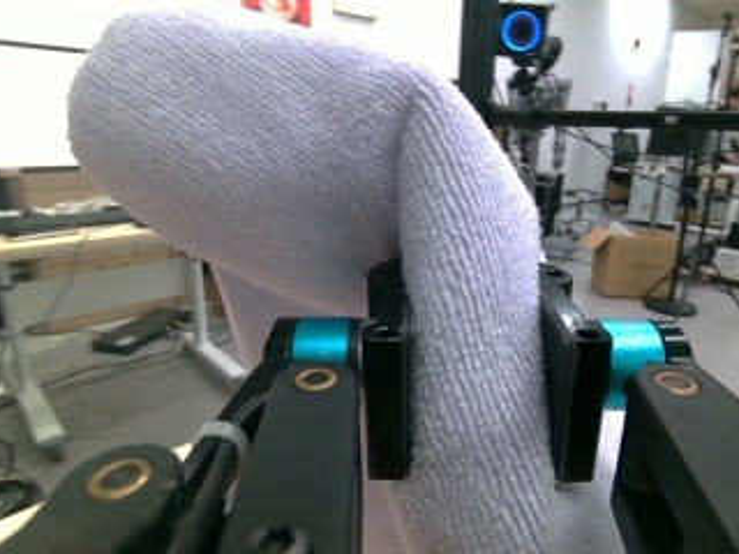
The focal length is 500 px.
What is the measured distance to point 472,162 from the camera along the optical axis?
8.4 centimetres

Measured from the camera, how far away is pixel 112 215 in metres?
1.619

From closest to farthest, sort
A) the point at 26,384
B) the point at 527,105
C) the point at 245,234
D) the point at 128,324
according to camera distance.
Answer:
the point at 245,234 < the point at 527,105 < the point at 26,384 < the point at 128,324

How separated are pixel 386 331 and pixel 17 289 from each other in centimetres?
201.3

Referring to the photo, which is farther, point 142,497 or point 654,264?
point 654,264

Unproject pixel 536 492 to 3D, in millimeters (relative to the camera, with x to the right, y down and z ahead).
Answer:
(26, 33, 74)

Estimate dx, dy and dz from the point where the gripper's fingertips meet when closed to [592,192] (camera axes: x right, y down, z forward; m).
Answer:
(2.050, -0.791, 4.366)

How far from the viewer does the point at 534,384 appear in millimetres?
79

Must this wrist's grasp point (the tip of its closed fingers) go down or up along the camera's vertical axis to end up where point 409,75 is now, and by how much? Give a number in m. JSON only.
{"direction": "up", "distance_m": 0.043}

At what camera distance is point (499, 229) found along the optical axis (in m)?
0.083

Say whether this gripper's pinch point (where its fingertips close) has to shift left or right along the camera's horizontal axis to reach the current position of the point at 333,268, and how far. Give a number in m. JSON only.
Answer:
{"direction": "left", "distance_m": 0.027}

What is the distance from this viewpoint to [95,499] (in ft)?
0.176

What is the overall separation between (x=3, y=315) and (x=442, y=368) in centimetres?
201.0

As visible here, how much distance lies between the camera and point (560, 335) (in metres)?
0.076

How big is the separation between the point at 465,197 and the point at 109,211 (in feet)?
5.889

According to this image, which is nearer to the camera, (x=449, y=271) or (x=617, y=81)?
(x=449, y=271)

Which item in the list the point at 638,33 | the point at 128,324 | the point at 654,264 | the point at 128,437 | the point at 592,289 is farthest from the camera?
the point at 638,33

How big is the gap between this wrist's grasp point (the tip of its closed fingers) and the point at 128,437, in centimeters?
177.5

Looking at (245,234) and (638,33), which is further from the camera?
(638,33)

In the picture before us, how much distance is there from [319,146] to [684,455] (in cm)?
7.2

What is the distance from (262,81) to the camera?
0.091m

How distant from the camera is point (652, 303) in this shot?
2716 millimetres

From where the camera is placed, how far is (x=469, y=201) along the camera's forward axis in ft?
0.271

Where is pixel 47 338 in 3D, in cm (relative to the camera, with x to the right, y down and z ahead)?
(-139.6, 26.7, 231.2)

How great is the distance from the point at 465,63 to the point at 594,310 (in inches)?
69.31

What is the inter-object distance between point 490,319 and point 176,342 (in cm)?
232.9

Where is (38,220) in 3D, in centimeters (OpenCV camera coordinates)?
(-94.9, -16.3, 152.9)
